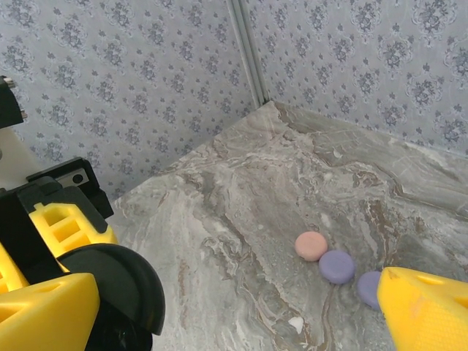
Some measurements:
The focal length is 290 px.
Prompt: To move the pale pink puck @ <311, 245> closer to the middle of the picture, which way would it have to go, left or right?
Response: Left

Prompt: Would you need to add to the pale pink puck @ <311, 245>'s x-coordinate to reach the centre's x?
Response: No

